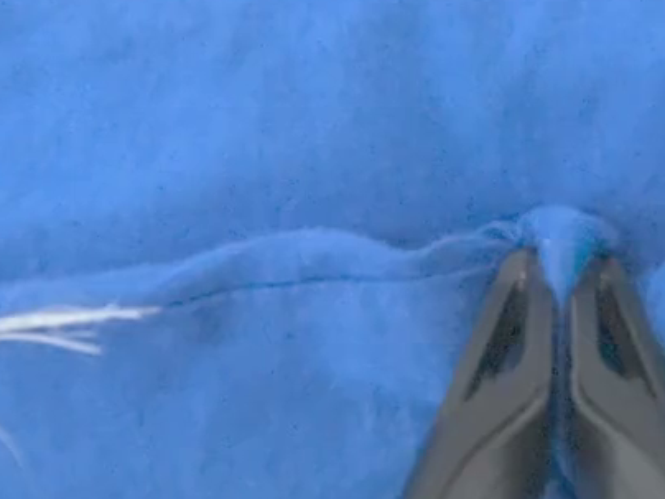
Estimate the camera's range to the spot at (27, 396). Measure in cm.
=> Around 12.3 cm.
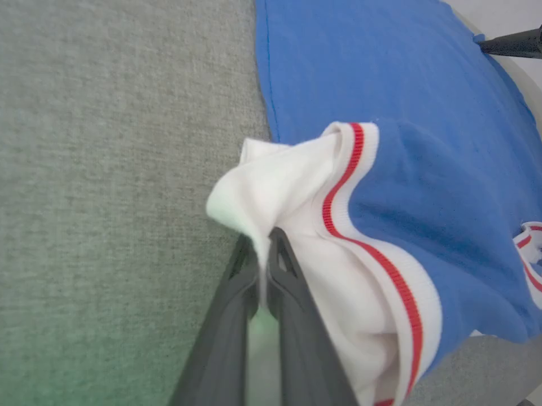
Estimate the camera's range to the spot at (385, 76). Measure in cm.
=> Around 16.6 cm.
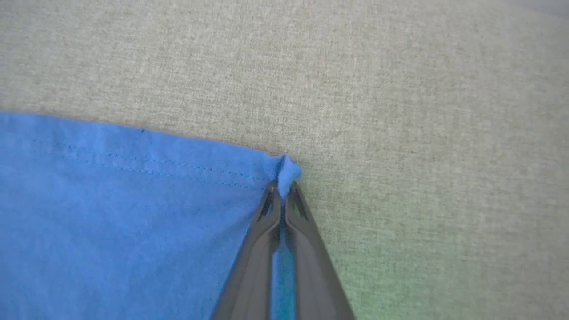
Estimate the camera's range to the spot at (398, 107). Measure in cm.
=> Around 11.2 cm.
